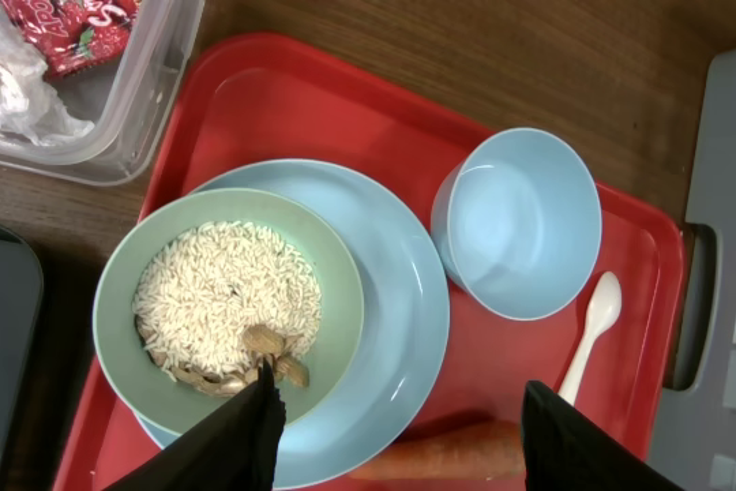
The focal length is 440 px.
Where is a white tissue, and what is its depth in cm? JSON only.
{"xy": [14, 104], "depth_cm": 18.8}
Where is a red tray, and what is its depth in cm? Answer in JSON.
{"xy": [274, 102], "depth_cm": 25.7}
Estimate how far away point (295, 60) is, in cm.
25.2
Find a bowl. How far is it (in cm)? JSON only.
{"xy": [517, 203], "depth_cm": 32.5}
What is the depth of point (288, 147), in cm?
26.1
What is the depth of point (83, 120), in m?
0.209
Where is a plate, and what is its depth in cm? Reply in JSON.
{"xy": [360, 420], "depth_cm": 27.6}
